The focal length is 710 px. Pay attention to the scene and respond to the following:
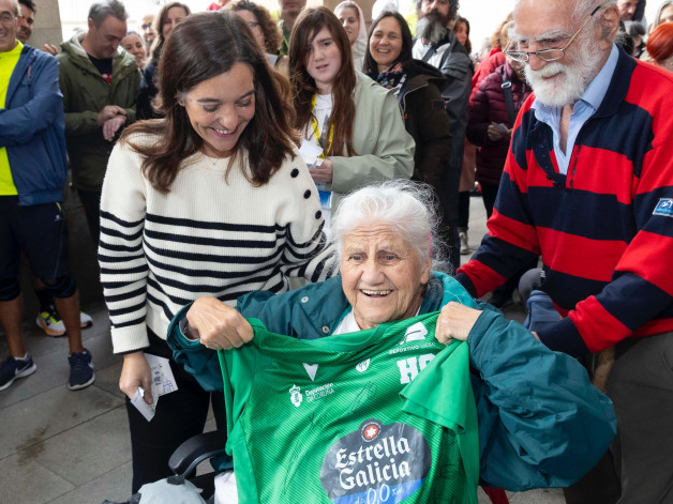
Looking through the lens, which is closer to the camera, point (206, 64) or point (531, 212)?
point (206, 64)

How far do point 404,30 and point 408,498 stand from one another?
10.2 feet

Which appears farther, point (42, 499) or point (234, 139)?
point (42, 499)

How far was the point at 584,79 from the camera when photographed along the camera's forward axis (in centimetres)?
194

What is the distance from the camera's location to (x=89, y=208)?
4.80 meters

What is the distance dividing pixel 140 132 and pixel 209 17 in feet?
1.28

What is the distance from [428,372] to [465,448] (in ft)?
0.62

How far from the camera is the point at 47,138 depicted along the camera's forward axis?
4.16m

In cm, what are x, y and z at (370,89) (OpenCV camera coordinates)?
(16, -78, 341)

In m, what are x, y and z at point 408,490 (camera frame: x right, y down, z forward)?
(0.17, 0.56, 1.68)

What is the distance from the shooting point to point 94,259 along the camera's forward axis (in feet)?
18.4

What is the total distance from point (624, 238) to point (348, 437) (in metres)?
0.91

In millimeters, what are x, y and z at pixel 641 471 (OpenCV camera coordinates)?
(897, 647, 2124)

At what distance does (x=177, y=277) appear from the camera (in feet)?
6.81

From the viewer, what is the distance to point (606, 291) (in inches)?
71.7

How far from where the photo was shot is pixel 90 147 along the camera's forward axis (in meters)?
4.78

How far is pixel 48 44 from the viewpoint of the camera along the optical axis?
18.0ft

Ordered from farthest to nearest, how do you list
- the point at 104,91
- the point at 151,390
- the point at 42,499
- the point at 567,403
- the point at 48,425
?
the point at 104,91 > the point at 48,425 > the point at 42,499 > the point at 151,390 > the point at 567,403

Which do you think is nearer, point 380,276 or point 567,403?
point 567,403

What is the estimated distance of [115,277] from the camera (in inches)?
81.8

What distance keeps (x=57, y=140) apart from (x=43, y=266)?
0.78 meters

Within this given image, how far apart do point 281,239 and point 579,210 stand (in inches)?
34.3

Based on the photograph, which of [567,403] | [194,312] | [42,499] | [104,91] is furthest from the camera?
[104,91]
